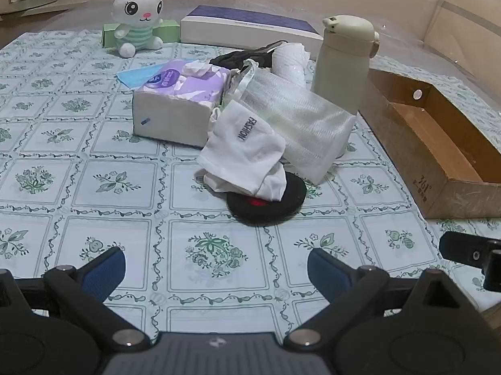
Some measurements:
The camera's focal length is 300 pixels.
the counter at (24,181) to the plush rabbit at (138,16) dist (cm)	43.2
the white sock at (245,153) physical width (cm)	9.0
the counter at (24,181) vs the green carton at (169,32) farther	green carton
the plush rabbit at (138,16) observed depth (cm)	54.9
